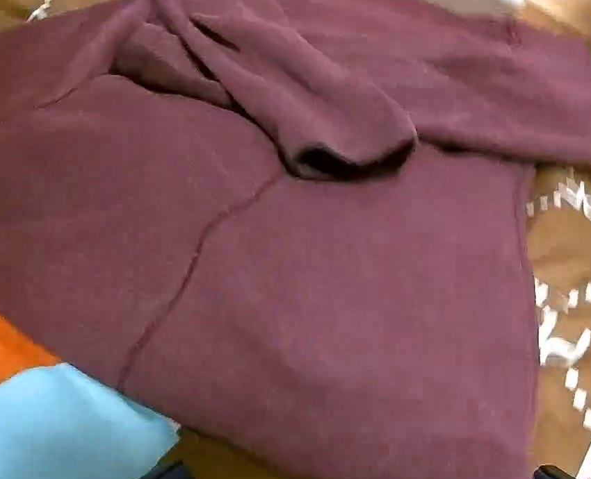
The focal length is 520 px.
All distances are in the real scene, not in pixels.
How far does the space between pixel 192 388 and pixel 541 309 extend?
0.145 meters

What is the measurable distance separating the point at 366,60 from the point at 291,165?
0.150m

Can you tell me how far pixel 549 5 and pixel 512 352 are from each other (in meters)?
0.541

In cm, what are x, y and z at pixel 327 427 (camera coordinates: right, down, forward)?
(0.9, 5.3, 13.9)

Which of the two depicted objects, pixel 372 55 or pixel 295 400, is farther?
pixel 372 55

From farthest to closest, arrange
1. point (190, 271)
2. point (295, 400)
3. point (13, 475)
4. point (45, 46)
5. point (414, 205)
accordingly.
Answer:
point (45, 46)
point (414, 205)
point (190, 271)
point (295, 400)
point (13, 475)

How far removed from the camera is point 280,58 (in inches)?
12.23

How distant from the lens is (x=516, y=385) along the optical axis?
158 mm

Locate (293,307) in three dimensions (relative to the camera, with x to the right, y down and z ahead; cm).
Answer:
(-0.1, 2.2, 17.0)

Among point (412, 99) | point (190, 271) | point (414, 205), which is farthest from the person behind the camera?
point (412, 99)

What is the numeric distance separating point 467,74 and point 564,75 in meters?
0.079

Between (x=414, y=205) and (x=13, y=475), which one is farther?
(x=414, y=205)

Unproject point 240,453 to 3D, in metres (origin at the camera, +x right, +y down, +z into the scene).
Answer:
(-0.016, 0.059, 0.135)

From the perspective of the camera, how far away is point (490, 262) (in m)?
0.213

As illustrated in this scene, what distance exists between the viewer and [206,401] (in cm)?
14.1

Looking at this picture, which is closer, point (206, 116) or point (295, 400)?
point (295, 400)

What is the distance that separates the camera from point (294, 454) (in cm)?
13.4

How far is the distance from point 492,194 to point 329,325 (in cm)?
14.4

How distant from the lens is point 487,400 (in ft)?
0.493

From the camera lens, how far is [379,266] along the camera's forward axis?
196 millimetres

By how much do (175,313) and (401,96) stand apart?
0.744 ft

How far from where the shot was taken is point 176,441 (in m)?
0.136

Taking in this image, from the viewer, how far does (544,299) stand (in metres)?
0.206
